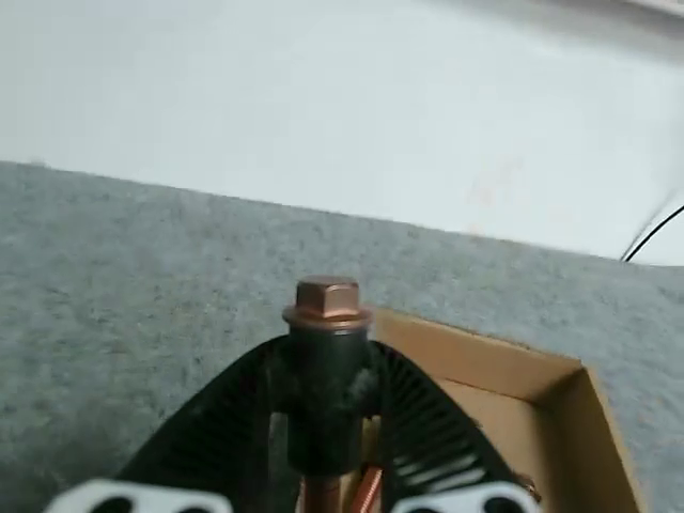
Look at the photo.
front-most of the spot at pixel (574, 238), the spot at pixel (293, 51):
spot at pixel (293, 51)
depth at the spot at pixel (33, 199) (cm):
41.0
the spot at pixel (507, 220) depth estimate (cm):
51.6
